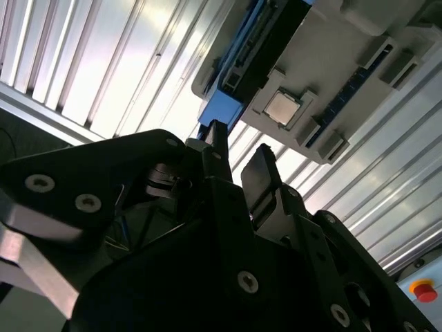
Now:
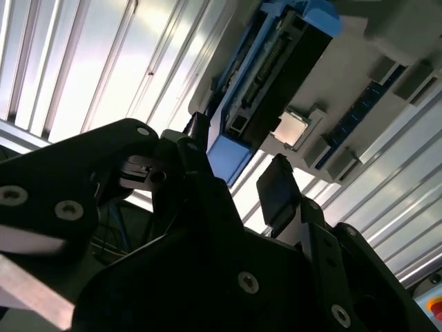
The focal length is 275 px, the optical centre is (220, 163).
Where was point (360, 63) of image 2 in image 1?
[348, 50]
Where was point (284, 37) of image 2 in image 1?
[272, 5]
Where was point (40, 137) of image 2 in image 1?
[54, 110]
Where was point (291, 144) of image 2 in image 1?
[284, 123]
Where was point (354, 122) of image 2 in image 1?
[342, 103]
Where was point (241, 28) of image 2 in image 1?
[241, 14]
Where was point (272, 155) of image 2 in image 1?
[267, 136]
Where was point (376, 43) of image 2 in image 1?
[349, 16]
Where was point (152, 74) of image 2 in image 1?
[160, 55]
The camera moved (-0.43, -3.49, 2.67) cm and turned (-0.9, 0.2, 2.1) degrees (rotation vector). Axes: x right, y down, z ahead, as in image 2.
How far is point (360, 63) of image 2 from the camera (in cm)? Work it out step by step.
Match in image 1: (348, 50)
Lens distortion: small
Without the rotation = (348, 50) rotated by (0.9, -0.2, -2.1) degrees = (343, 40)
Shift in y = 40 - 63 = -23 px
Pixels from centre = 40 - 163 = -123 px
Depth = (focal length * move down - pixels from centre * move ahead) / shift = (275 * (-3.49) - (-123) * 2.67) / (-23) = (-959.75 - (-328.41)) / (-23) = -631.34 / (-23) = 27.4 cm
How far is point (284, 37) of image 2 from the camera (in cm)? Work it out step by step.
Match in image 1: (272, 5)
Lens distortion: small
Without the rotation = (272, 5) rotated by (0.9, -0.2, -2.1) degrees = (266, -3)
Shift in y = -3 - 37 = -40 px
Pixels from centre = -3 - 163 = -166 px
Depth = (focal length * move down - pixels from centre * move ahead) / shift = (275 * (-3.49) - (-166) * 2.67) / (-40) = (-959.75 - (-443.22)) / (-40) = -516.53 / (-40) = 12.9 cm
